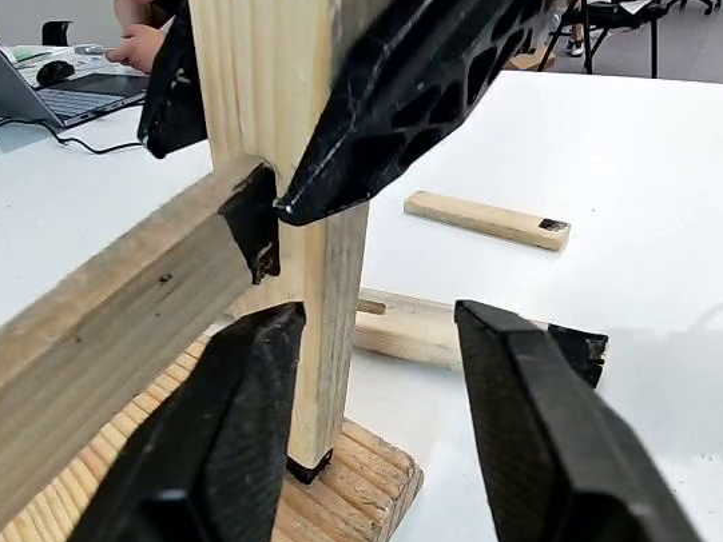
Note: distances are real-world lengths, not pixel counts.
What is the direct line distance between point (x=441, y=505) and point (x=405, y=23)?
17.1cm

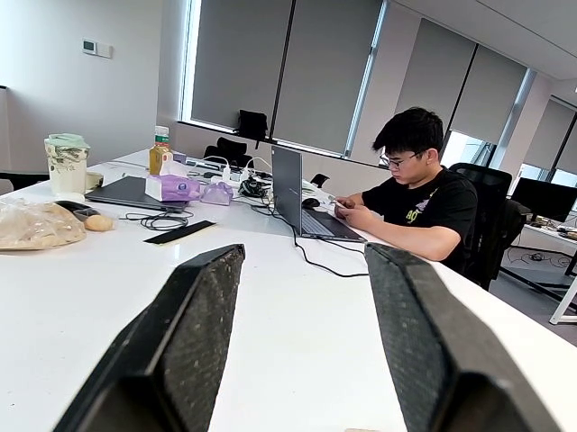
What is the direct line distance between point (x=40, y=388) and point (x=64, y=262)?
25.5cm

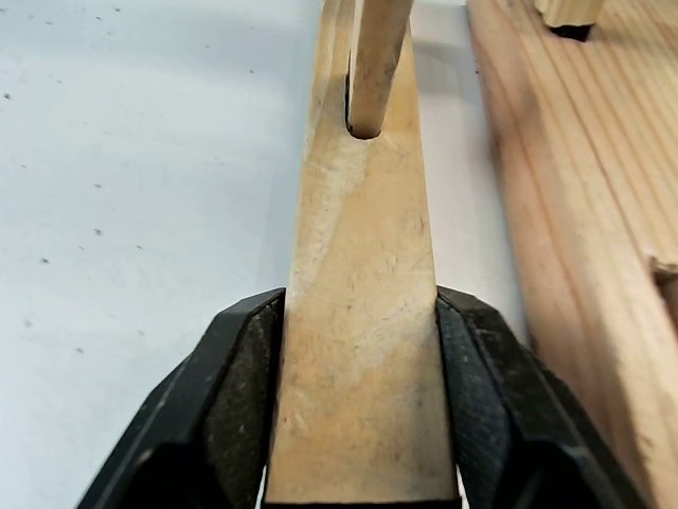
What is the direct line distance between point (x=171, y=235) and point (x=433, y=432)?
9.3cm

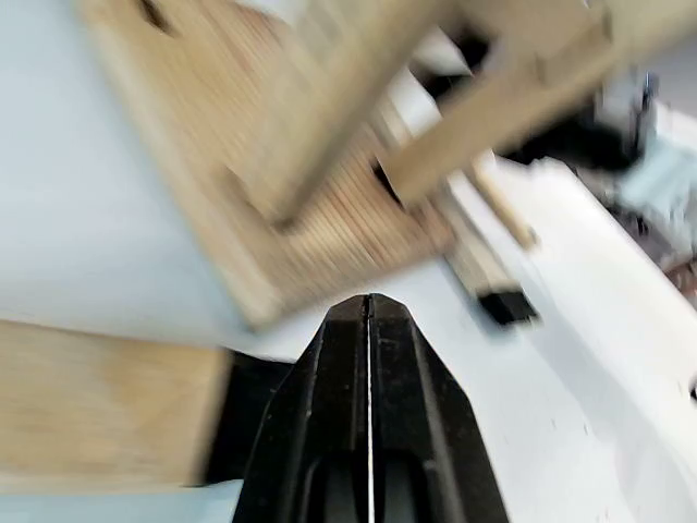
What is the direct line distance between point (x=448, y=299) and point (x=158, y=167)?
16.6cm

